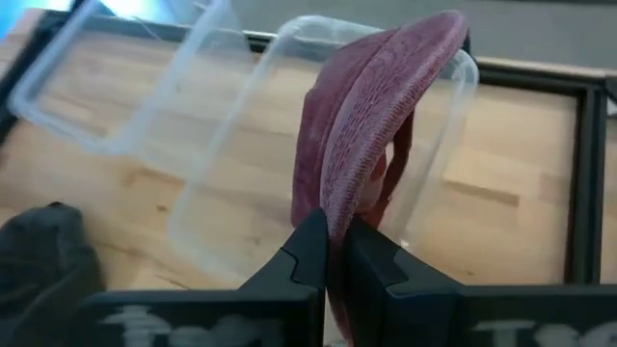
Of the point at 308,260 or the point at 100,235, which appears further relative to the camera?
the point at 100,235

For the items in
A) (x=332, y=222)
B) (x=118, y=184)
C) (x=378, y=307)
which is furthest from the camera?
(x=118, y=184)

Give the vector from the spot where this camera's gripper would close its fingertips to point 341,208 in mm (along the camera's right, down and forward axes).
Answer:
(-1, -9, -19)

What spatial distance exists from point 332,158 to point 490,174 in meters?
0.343

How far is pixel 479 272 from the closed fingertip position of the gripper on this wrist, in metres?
0.305

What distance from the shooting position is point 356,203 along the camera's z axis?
0.090 meters

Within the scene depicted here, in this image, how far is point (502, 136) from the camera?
38.8 centimetres

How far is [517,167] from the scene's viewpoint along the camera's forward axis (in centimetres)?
37.2

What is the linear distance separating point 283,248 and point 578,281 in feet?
1.249

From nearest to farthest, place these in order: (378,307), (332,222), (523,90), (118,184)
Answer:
(378,307) < (332,222) < (523,90) < (118,184)

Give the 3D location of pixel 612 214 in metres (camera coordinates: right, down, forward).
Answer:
(0.330, 0.043, 0.336)

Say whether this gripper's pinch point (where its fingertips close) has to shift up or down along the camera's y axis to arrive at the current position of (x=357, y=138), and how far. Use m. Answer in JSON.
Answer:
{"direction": "up", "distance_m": 0.029}

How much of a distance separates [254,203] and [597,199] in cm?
39.5

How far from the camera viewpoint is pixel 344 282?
9.1cm

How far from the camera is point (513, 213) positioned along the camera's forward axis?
1.164ft

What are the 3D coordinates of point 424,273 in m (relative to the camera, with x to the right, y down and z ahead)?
(0.023, 0.020, 0.063)

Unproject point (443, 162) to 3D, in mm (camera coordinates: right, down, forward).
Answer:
(171, -15, 391)

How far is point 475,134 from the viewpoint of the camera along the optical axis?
15.59 inches

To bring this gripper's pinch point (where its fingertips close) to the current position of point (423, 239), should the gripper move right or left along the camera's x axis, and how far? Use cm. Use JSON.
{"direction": "right", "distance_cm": 12.5}

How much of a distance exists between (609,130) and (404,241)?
276 millimetres

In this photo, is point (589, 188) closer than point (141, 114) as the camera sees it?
Yes

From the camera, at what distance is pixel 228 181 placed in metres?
0.438

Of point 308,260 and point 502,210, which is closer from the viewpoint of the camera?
point 308,260

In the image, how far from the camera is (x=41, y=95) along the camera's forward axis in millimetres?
582

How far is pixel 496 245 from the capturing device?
347 mm

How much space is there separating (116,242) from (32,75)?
40.9 cm

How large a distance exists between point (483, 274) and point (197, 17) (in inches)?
23.63
